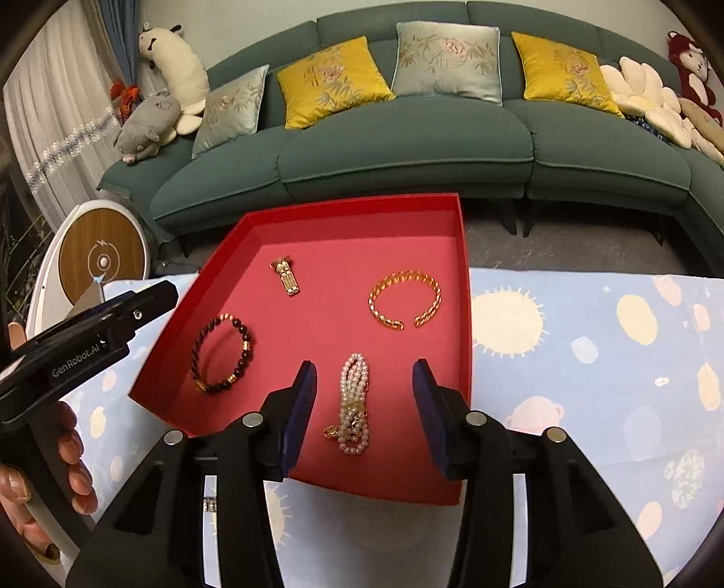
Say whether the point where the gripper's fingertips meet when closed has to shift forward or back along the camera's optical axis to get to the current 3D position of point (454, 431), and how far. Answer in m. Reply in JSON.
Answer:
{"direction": "back", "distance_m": 0.057}

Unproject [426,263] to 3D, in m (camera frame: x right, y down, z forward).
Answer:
(0.058, -0.027, 0.248)

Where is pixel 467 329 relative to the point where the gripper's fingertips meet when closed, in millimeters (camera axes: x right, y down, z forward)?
(56, -17, 15)

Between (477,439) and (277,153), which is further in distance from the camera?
(277,153)

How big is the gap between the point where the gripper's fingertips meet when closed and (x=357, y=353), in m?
0.062

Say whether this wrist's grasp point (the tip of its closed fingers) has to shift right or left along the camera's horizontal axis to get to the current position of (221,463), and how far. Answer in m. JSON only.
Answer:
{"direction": "left", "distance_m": 0.038}

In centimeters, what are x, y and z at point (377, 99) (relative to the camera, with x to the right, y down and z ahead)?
(5.3, -69.9, 82.9)

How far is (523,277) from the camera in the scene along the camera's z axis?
21.1cm

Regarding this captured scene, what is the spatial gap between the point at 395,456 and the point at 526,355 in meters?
0.111

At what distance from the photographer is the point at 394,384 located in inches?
6.99

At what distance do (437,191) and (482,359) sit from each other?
0.628 metres

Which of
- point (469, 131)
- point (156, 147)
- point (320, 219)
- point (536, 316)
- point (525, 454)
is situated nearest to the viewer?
point (525, 454)

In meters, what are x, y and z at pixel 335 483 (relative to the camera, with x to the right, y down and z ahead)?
(-0.016, 0.114, 0.138)

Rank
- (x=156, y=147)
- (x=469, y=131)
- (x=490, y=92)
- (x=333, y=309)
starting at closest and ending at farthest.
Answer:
(x=333, y=309) < (x=469, y=131) < (x=490, y=92) < (x=156, y=147)

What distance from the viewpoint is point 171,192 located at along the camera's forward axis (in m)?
0.858

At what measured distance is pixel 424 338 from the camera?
7.75 inches

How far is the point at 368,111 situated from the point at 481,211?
52.8 centimetres

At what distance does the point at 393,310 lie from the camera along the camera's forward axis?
0.220 m

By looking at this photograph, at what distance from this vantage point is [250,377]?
0.205 m

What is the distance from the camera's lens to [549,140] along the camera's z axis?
50.6 cm

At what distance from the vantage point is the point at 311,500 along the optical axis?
13.3cm

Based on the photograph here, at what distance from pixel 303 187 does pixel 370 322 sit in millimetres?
637

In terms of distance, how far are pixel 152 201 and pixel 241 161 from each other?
530 mm

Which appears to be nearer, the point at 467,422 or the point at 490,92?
the point at 467,422

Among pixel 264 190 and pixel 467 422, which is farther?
pixel 264 190

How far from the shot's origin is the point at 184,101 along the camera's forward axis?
1.083 meters

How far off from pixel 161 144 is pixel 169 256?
0.611 metres
